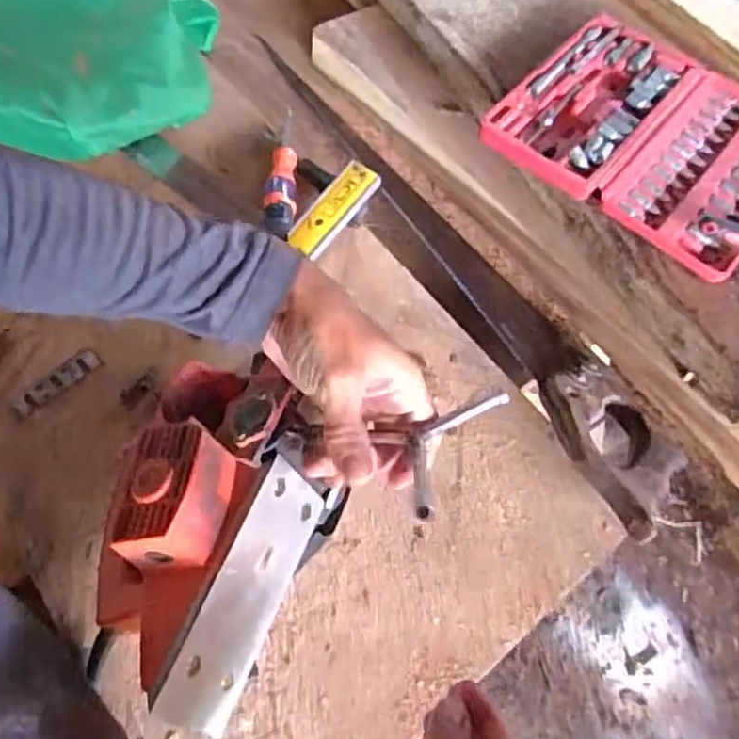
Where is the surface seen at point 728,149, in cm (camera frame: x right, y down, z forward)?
(34.2, -21.3, 66.6)

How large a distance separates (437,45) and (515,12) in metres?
0.097

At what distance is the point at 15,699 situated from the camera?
32.7 centimetres

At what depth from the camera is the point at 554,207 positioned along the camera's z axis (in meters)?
0.685

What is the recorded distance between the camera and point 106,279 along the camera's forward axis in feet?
1.220

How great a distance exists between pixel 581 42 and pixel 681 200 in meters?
0.209

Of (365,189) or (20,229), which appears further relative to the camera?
(365,189)

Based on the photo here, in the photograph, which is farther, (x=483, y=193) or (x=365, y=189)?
(x=483, y=193)

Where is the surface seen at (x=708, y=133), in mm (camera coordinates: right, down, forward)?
(330, -233, 678)

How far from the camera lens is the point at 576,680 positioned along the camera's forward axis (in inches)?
52.54

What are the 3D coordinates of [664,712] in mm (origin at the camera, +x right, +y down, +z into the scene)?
(550, 645, 1328)

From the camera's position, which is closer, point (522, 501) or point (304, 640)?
point (304, 640)

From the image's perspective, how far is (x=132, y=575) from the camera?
44.3cm

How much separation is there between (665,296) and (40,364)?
0.562m

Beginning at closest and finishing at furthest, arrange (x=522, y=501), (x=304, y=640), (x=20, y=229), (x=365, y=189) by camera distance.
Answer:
1. (x=20, y=229)
2. (x=304, y=640)
3. (x=522, y=501)
4. (x=365, y=189)

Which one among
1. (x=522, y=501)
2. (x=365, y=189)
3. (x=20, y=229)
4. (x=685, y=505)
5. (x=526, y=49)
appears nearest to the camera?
(x=20, y=229)

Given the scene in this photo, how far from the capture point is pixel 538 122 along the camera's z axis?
0.659 metres

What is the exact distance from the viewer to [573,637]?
1.371 metres

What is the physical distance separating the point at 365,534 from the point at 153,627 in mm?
194

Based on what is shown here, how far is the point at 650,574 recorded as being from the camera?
57.13 inches

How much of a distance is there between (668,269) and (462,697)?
433mm

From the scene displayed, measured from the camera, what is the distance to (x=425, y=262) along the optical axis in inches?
28.29

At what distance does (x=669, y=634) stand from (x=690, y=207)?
41.22 inches
